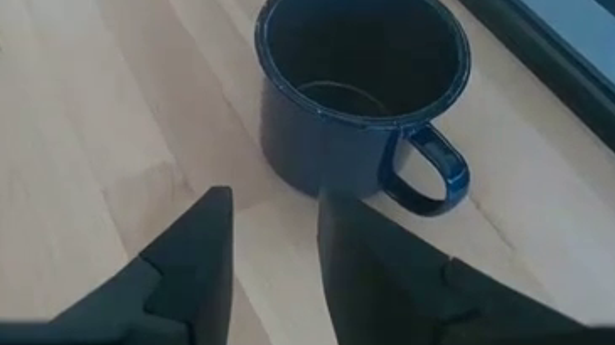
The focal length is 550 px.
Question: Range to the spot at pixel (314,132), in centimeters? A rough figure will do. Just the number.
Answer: 27

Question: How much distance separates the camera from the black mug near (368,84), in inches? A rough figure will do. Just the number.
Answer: 13

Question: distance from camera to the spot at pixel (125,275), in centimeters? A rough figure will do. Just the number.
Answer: 7

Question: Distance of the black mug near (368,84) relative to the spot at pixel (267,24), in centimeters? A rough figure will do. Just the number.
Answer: 10

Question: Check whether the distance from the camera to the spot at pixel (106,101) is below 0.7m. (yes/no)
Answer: Yes.

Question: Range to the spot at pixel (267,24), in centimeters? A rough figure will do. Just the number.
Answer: 27

